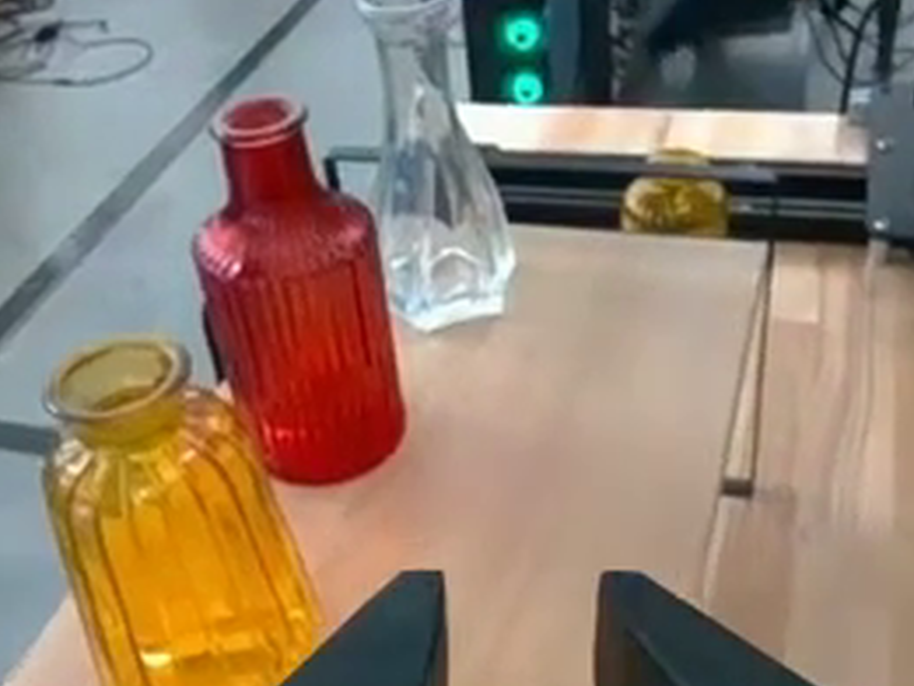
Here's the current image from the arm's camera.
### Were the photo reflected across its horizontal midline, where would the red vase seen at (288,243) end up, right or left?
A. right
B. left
B

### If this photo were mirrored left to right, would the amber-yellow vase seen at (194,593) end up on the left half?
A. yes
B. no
B

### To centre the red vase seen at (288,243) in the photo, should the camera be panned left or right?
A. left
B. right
A

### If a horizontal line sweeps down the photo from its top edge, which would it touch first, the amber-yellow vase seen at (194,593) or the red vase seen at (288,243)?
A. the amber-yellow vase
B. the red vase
B

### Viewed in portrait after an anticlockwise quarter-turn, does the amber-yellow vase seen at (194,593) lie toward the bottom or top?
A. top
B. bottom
B

